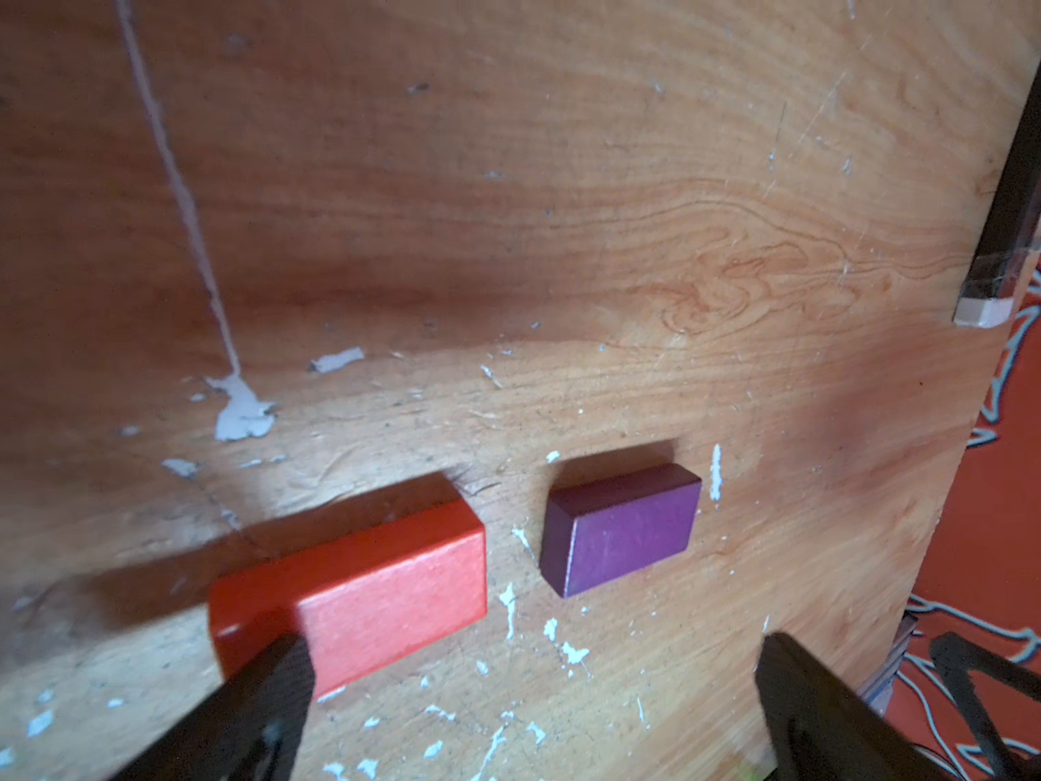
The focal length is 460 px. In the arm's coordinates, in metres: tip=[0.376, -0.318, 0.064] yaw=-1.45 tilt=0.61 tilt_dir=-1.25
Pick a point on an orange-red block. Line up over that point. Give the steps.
Orange-red block: pixel (365, 603)
Spot straight below the gripper: (470, 577)
Error right in the picture ≈ -0.026 m
Error up in the picture ≈ 0.005 m (as if seen from straight overhead; perspective puts the point's pixel below the landing spot)
Picture right, in the arm's axes = (cos(yaw), sin(yaw)) = (cos(-1.45), sin(-1.45)) = (0.121, -0.993)
Picture up, in the arm's axes = (-sin(yaw), cos(yaw)) = (0.993, 0.121)
Move = error right · picture right + error up · picture up = -0.026 · (0.121, -0.993) + 0.005 · (0.993, 0.121) = (0.002, 0.026) m
Goal = tip + move = (0.376, -0.318) + (0.002, 0.026) = (0.378, -0.292) m
Distance to move = √(0.002² + 0.026²) = 0.026 m
Lined up already (within 0.02 m)? 0.026 ≥ 0.02, so no
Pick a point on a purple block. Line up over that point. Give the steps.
Purple block: pixel (622, 531)
Spot straight below the gripper: (470, 577)
Error right in the picture ≈ 0.054 m
Error up in the picture ≈ -0.010 m (as if seen from straight overhead; perspective puts the point's pixel above the landing spot)
Picture right, in the arm's axes = (cos(yaw), sin(yaw)) = (cos(-1.45), sin(-1.45)) = (0.121, -0.993)
Picture up, in the arm's axes = (-sin(yaw), cos(yaw)) = (0.993, 0.121)
Move = error right · picture right + error up · picture up = 0.054 · (0.121, -0.993) + (-0.010) · (0.993, 0.121) = (-0.003, -0.055) m
Goal = tip + move = (0.376, -0.318) + (-0.003, -0.055) = (0.373, -0.373) m
Distance to move = √((-0.003)² + (-0.055)²) = 0.055 m
Lined up already (within 0.02 m)? 0.055 ≥ 0.02, so no
